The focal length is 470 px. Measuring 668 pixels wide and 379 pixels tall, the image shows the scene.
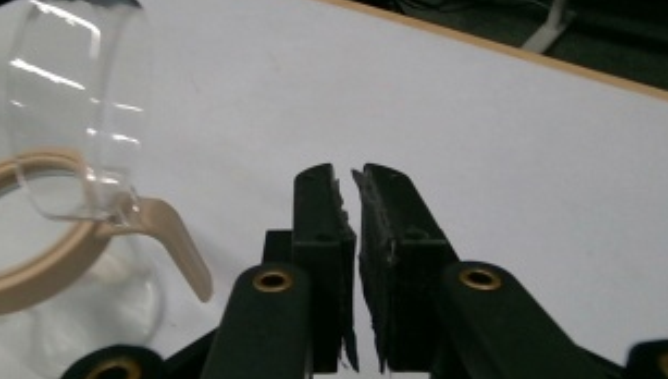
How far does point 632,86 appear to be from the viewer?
0.394 meters

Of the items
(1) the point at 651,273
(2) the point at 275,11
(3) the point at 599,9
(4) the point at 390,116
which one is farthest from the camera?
(3) the point at 599,9

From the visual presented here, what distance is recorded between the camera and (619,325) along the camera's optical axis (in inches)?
9.96

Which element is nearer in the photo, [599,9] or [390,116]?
[390,116]

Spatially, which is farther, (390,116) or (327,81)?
(327,81)

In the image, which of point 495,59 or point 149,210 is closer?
point 149,210

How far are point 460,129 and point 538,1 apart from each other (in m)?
1.684

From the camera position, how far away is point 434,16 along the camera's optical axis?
1.753 metres

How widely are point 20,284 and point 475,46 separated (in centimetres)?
39.1

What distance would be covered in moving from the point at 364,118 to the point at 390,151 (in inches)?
1.59

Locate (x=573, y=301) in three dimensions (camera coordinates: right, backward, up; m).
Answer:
(0.128, -0.262, -0.060)

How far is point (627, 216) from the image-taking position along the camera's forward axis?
300mm

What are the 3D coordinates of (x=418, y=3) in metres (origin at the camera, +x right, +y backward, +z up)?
(0.328, -1.823, 0.723)

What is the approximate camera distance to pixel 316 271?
0.248ft

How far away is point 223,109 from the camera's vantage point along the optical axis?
378 mm

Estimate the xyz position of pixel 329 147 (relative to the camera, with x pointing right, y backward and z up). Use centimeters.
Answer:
(-0.4, -34.7, 3.1)

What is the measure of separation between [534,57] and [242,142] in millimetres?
271

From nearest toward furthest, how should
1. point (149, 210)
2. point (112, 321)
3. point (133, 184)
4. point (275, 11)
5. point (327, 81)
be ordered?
point (149, 210)
point (112, 321)
point (133, 184)
point (327, 81)
point (275, 11)

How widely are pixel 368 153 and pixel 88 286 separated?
0.199 m

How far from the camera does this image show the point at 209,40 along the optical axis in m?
0.451

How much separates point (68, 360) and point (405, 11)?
177.4 centimetres

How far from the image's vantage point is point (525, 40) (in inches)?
64.08

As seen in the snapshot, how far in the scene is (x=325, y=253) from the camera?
76mm
